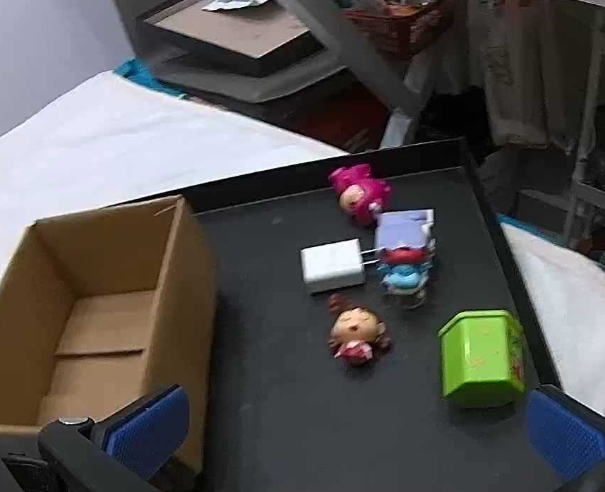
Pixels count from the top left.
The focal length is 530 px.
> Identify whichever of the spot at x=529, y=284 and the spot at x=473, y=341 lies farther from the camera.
Ranking the spot at x=529, y=284 and the spot at x=473, y=341 by depth, the farther comes out as the spot at x=529, y=284.
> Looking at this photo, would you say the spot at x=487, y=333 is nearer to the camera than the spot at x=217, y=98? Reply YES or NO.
YES
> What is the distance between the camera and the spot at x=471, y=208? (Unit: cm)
Seen from the camera, the spot at x=471, y=208 lies at a depth of 43.2 centimeters.
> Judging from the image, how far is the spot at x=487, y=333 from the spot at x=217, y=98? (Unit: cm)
The straight-line distance between the spot at x=487, y=333 and the spot at x=217, y=98 is 60.1 centimeters.
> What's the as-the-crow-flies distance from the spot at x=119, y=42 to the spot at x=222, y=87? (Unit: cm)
The actual distance between the spot at x=119, y=42 and the spot at x=222, y=87 is close to 118.5 centimeters.
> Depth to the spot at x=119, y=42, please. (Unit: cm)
The spot at x=119, y=42 is at a depth of 170.5 centimeters.
